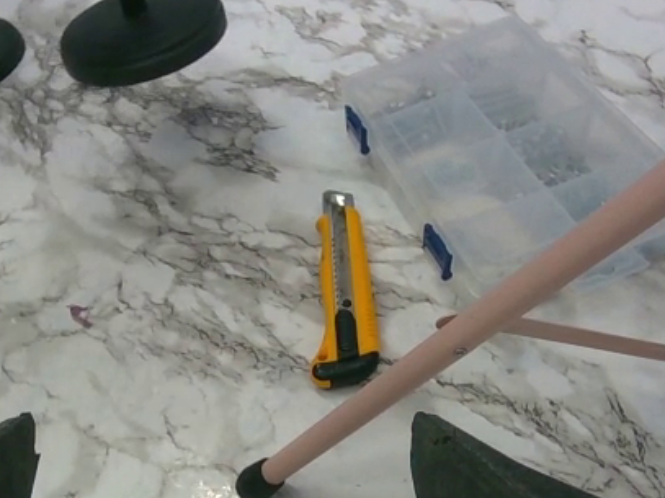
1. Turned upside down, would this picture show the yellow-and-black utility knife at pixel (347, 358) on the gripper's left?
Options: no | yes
yes
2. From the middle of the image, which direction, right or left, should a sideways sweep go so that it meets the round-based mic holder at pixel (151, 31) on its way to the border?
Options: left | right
left
